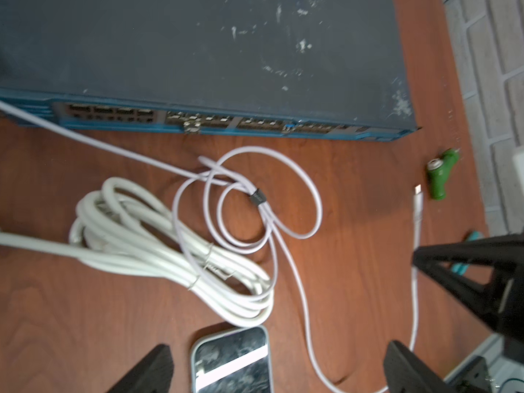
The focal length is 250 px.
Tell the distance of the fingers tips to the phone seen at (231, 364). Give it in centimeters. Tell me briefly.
The separation between the fingertips and the phone seen at (231, 364) measures 16.4 cm.
